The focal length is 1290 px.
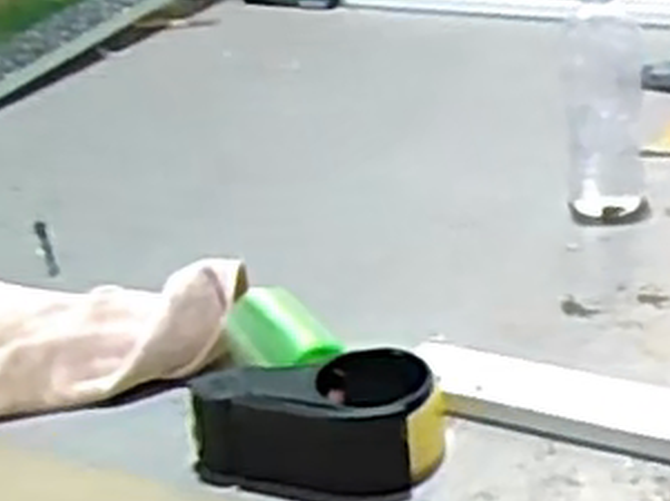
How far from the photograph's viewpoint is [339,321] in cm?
92.5

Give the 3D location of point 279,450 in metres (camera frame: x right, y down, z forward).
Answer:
(-0.033, 0.120, 0.784)

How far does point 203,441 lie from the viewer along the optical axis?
31.85 inches

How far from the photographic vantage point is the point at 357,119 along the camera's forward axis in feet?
3.982

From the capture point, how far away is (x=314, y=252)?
0.989 metres

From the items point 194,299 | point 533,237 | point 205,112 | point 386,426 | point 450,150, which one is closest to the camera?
point 386,426

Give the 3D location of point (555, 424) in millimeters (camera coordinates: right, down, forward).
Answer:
(138, 109, 804)

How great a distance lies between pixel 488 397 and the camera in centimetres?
82.9

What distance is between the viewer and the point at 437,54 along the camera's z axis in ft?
4.422

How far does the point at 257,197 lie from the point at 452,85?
277 millimetres

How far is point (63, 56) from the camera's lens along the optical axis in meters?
1.343

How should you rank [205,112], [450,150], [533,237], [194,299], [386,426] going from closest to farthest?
1. [386,426]
2. [194,299]
3. [533,237]
4. [450,150]
5. [205,112]

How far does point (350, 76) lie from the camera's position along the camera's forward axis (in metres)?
1.332

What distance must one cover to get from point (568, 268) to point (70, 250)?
15.76 inches

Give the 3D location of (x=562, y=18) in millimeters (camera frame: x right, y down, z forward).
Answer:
(244, -249, 1374)

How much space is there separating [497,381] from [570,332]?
0.094 meters

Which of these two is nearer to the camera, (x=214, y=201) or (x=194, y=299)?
(x=194, y=299)

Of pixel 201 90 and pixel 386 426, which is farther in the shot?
pixel 201 90

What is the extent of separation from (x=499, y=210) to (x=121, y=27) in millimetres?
541

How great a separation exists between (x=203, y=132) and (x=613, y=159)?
404mm

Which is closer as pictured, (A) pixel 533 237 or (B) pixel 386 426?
(B) pixel 386 426

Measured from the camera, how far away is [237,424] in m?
0.789

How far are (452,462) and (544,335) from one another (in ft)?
0.485
